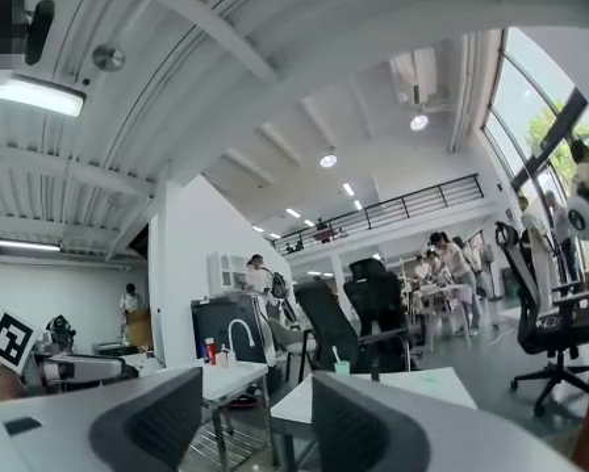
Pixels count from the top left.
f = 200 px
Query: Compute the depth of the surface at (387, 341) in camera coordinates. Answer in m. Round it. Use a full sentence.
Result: The camera sees the surface at (387, 341) at a depth of 1.4 meters.
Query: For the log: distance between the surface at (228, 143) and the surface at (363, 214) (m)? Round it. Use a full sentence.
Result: distance from the surface at (228, 143) to the surface at (363, 214) is roughly 5.8 meters
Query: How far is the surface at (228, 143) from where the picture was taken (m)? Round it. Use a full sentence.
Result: The camera sees the surface at (228, 143) at a depth of 1.7 meters.
